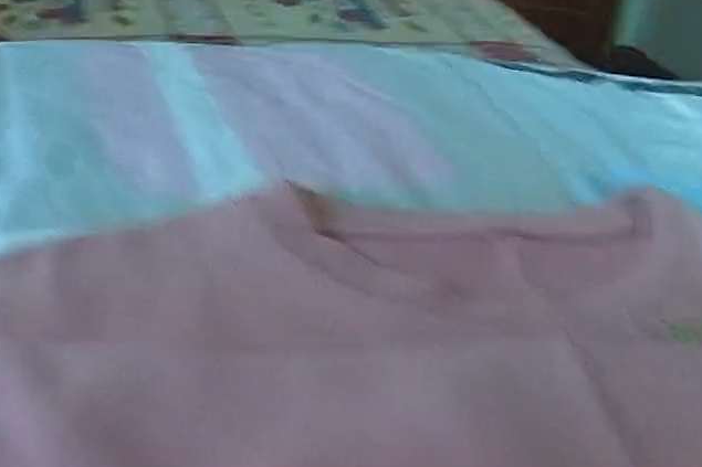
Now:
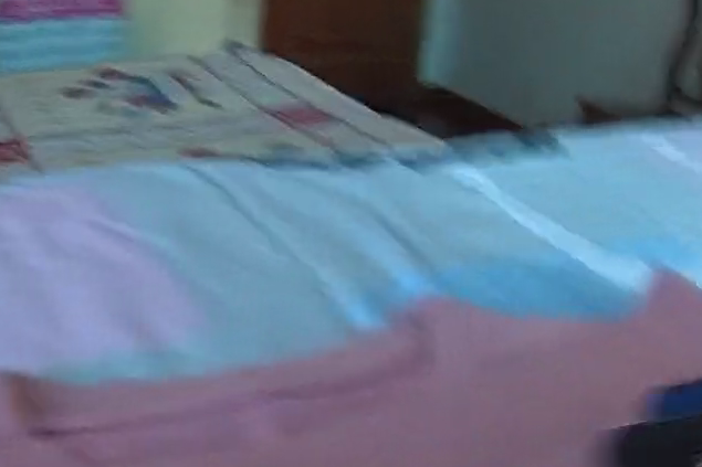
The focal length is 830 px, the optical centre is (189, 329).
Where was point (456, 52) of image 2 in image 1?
[654, 17]
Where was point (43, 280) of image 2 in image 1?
[313, 124]
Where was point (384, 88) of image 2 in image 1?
[583, 41]
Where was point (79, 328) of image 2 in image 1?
[347, 163]
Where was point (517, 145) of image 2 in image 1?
out of view
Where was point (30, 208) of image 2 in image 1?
[294, 68]
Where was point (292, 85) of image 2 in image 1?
[496, 22]
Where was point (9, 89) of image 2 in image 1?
out of view
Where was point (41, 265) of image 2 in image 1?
[309, 112]
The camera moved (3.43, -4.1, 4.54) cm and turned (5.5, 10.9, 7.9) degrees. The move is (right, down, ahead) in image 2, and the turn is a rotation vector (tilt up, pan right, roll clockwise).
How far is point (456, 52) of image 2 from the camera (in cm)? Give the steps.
Same point in image 1: (654, 17)
Lens distortion: too large to triangulate
Depth by eye ≈ 336.5 cm
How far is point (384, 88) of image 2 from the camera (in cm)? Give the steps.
Same point in image 1: (583, 41)
Lens distortion: too large to triangulate
Depth by eye ≈ 341.8 cm
